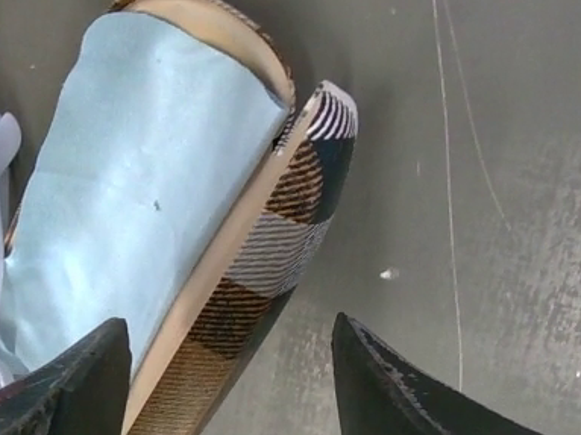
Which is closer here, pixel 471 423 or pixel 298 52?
pixel 471 423

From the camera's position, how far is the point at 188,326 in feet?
0.527

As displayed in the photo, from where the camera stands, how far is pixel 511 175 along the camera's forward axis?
0.581ft

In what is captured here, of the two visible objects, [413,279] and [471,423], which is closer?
[471,423]

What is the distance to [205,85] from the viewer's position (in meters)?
0.160

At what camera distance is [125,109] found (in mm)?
168

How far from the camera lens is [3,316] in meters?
0.181

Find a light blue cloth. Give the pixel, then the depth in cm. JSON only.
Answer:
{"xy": [134, 190], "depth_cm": 17.0}

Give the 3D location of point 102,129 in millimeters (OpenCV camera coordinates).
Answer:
(-55, -26, 171)

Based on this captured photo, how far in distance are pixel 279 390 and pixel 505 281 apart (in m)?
0.082

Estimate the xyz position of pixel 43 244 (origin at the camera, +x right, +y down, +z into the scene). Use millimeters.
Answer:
(-78, 9, 181)

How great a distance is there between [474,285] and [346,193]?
0.048 m

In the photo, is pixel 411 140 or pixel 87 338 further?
pixel 411 140

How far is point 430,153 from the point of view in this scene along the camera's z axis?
0.592 feet

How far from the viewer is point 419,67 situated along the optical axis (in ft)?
0.581

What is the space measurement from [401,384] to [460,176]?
0.094m

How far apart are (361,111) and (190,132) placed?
5.3 centimetres

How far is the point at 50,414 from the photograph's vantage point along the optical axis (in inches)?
3.28

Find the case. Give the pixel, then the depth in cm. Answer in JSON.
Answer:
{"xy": [248, 288], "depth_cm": 16.0}
